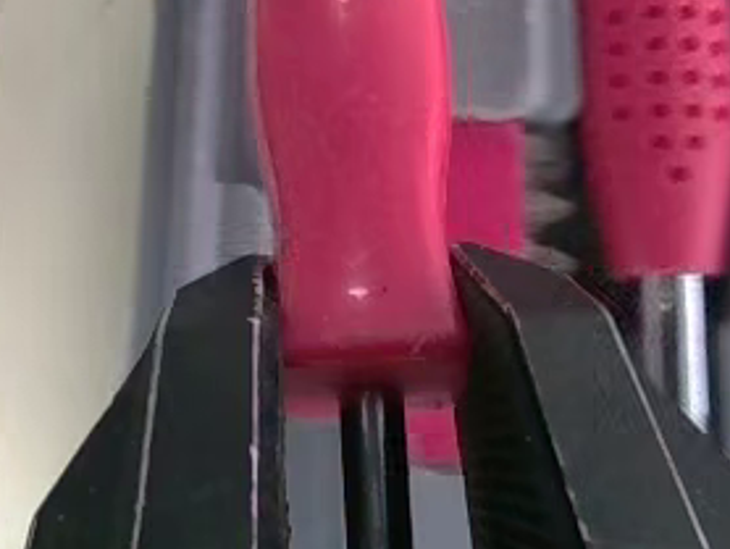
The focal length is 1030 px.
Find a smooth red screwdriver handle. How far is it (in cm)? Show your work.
Pixel: (347, 53)
Edges: (249, 40), (443, 31)
Apparent size = √((443 − 249)² + (40 − 31)²) = 194 px
Real size ≈ 1.9 cm
Depth = focal length × real size / apparent size = 1030 × 1.9 / 194 = 10.1 cm
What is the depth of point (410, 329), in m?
0.085
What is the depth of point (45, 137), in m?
0.162
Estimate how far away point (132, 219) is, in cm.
15.7
